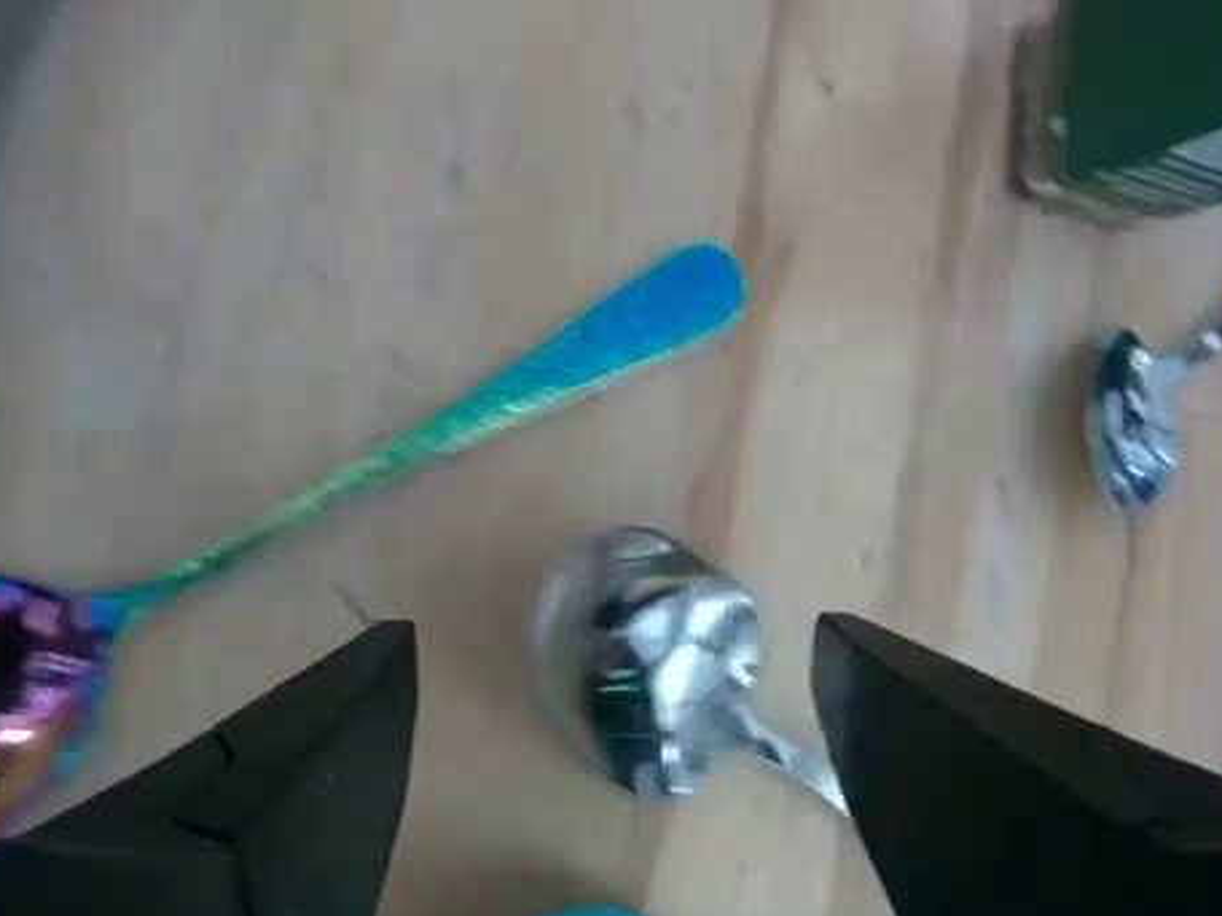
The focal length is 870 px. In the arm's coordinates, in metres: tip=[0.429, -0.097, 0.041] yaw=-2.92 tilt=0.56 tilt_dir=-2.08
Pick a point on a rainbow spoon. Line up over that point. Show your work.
Rainbow spoon: pixel (221, 554)
Spot straight below the gripper: (497, 619)
Gap right in the picture: about -0.045 m
Gap up in the picture: about 0.011 m
Picture right, in the arm's axes = (cos(yaw), sin(yaw)) = (cos(-2.92), sin(-2.92)) = (-0.976, -0.220)
Picture up, in the arm's axes = (-sin(yaw), cos(yaw)) = (0.220, -0.976)
Move = gap right * picture right + gap up * picture up = -0.045 * (-0.976, -0.220) + 0.011 * (0.220, -0.976) = (0.046, -0.001) m
New position = tip + move = (0.429, -0.097) + (0.046, -0.001) = (0.475, -0.098) m
Distance to move = sqrt(0.046^2 + (-0.001)^2) = 0.046 m
Already lined up (within 0.02 m)? 0.046 >= 0.02, so no
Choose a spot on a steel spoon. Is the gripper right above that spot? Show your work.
Steel spoon: pixel (662, 667)
Spot straight below the gripper: (497, 619)
Gap right in the picture: about 0.017 m
Gap up in the picture: about -0.006 m
Picture right, in the arm's axes = (cos(yaw), sin(yaw)) = (cos(-2.92), sin(-2.92)) = (-0.976, -0.220)
Picture up, in the arm's axes = (-sin(yaw), cos(yaw)) = (0.220, -0.976)
Move = gap right * picture right + gap up * picture up = 0.017 * (-0.976, -0.220) + (-0.006) * (0.220, -0.976) = (-0.018, 0.002) m
New position = tip + move = (0.429, -0.097) + (-0.018, 0.002) = (0.411, -0.095) m
Distance to move = sqrt((-0.018)^2 + 0.002^2) = 0.018 m
Lined up (within 0.02 m)? 0.018 < 0.02, so yes
